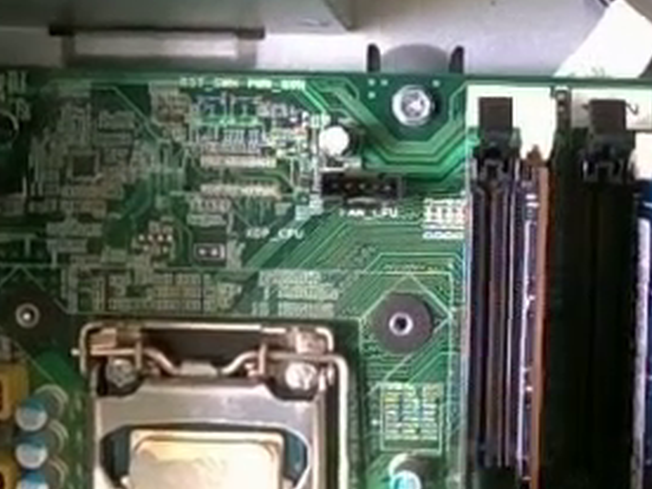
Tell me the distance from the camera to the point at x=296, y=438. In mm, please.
188 millimetres
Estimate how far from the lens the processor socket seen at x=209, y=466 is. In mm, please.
190 millimetres
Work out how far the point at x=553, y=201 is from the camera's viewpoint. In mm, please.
163 millimetres
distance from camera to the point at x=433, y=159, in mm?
183 millimetres
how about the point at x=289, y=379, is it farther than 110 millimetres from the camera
yes
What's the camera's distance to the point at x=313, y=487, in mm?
189 millimetres
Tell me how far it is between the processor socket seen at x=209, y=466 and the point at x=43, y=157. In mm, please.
69 millimetres
